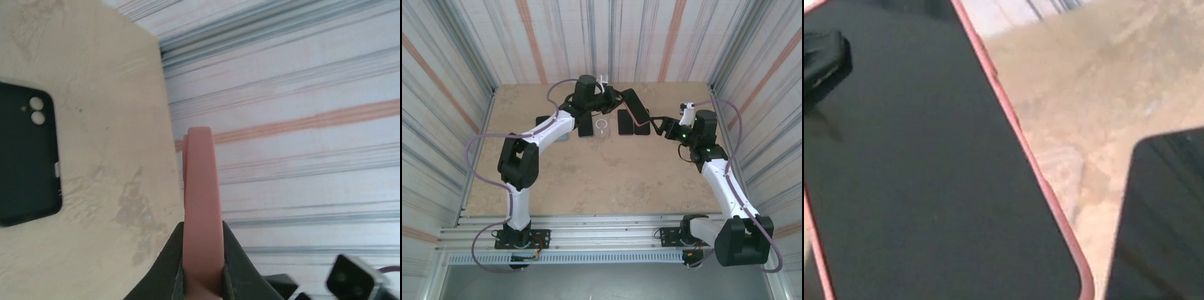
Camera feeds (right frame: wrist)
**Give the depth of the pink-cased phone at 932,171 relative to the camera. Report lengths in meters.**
0.172

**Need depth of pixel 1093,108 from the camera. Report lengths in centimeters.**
49.2

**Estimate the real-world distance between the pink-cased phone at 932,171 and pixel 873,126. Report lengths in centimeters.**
2.8

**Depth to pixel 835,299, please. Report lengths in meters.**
0.161

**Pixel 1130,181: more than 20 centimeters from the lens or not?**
yes

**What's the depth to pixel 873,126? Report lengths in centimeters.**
18.5

